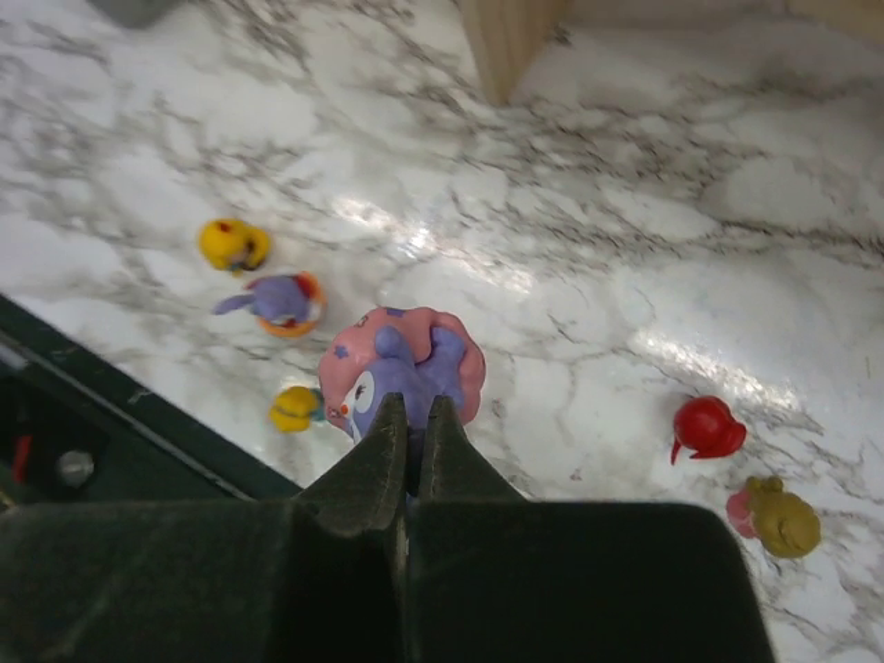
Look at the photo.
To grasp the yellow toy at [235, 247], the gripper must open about 2.0 in.
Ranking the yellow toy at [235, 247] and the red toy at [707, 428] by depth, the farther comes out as the yellow toy.
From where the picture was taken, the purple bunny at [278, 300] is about 13.3 in away.
